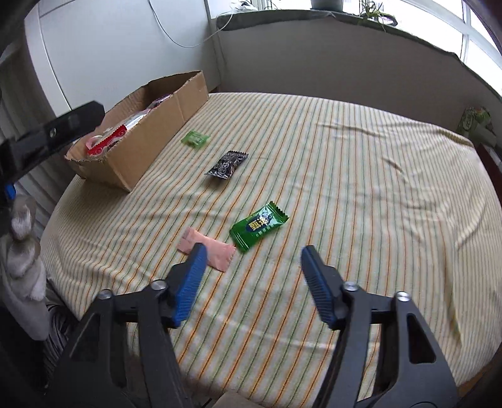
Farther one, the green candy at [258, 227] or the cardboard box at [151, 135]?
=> The cardboard box
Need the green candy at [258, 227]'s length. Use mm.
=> 49 mm
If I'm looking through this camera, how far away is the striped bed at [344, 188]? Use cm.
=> 18 cm
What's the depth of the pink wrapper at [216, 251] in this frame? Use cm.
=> 15 cm
